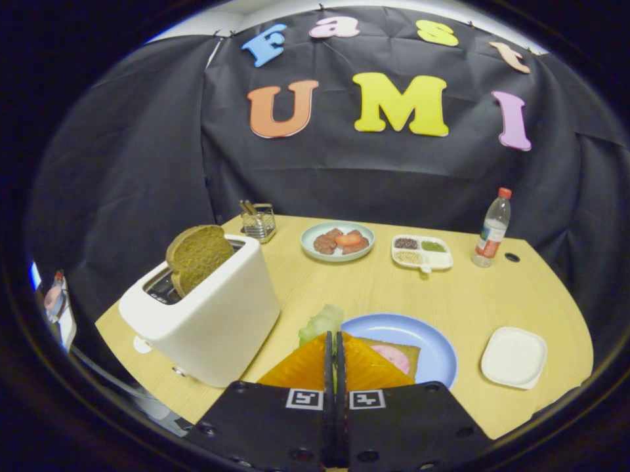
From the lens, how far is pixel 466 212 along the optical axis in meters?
0.684

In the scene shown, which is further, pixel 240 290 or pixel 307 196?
pixel 307 196

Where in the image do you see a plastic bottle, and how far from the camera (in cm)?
[493, 231], 37.8 cm

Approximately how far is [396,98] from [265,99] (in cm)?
54.6

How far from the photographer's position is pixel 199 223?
0.915 metres

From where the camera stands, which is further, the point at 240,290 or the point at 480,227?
the point at 480,227

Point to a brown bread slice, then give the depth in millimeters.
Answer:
[199, 257], 234 millimeters

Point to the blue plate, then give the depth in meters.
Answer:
(436,347), 0.229 meters

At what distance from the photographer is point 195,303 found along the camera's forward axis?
0.176 meters

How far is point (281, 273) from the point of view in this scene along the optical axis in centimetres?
48.2

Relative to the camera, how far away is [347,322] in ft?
0.962

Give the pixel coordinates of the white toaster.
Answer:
(207, 321)

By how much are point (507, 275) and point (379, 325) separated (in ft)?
1.329

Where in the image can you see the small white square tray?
(514, 357)

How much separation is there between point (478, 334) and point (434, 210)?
61.0 cm

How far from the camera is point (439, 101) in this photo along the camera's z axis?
53.1 centimetres

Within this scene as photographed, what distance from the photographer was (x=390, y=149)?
27.21 inches

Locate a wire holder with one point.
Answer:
(259,221)

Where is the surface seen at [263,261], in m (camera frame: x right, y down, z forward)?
(-0.074, 0.042, 0.294)

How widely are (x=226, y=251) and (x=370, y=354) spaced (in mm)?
237

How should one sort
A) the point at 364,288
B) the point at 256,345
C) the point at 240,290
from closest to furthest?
the point at 240,290 → the point at 256,345 → the point at 364,288

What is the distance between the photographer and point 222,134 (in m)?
0.795

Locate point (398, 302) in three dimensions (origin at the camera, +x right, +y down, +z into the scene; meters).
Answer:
(0.156, 0.147, 0.364)
